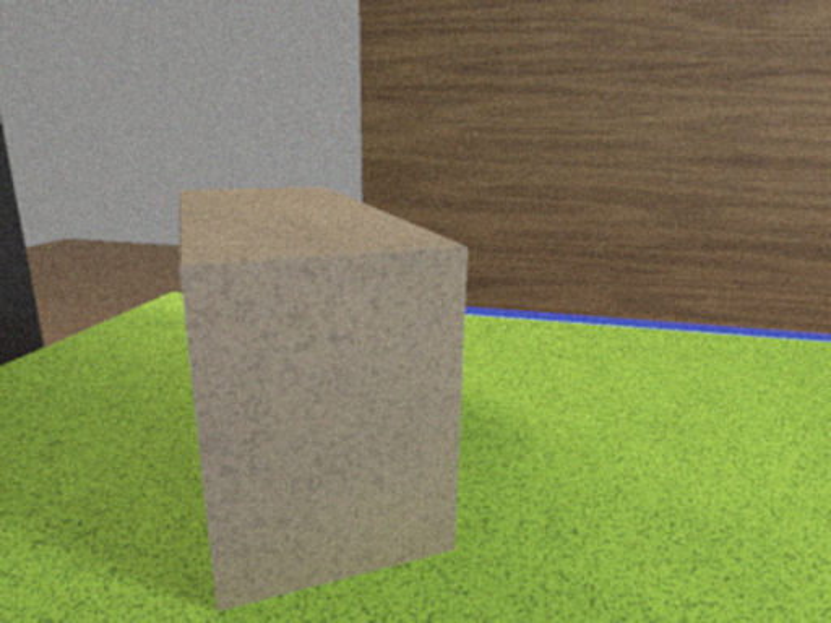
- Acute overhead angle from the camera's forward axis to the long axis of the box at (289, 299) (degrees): 21 deg
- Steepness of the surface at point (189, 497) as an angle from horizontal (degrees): 0 deg
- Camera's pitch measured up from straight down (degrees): 73 deg
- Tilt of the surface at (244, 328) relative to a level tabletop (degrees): 90 deg
